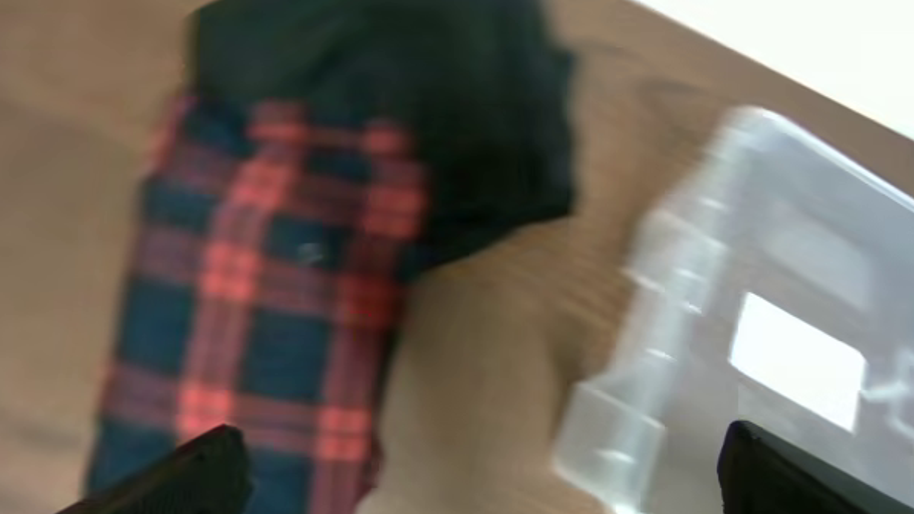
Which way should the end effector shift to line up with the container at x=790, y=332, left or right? Right.
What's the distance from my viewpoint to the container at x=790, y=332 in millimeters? 432 mm.
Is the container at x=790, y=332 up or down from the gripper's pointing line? Down.
